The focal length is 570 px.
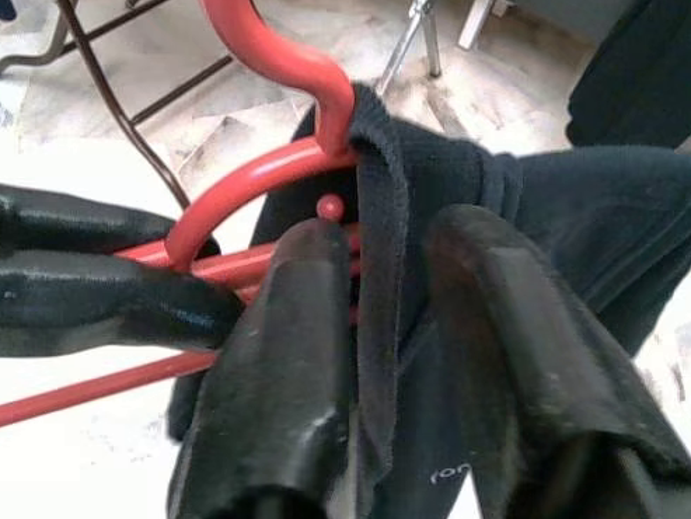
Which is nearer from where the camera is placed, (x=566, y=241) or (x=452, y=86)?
(x=566, y=241)

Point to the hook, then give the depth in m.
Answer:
(244,6), 0.089 m

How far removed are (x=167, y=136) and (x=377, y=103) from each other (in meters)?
1.110

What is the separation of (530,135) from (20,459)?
118.6 centimetres

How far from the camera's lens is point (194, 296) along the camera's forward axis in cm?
14.2

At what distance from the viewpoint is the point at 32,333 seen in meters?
0.129

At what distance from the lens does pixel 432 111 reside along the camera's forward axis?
1.308 metres

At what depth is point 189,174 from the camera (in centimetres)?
108.8

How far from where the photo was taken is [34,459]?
811 millimetres

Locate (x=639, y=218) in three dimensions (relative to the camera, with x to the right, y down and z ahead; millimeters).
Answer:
(100, -14, 194)

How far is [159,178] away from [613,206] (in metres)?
1.006

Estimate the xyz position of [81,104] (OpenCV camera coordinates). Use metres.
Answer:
(-0.554, -0.326, 1.156)

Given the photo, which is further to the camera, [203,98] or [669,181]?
[203,98]

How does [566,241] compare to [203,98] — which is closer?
[566,241]

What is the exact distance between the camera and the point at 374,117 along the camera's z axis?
0.345ft

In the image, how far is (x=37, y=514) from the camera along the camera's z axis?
775 mm

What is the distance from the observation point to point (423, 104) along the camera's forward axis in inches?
51.93

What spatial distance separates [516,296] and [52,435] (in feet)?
3.027
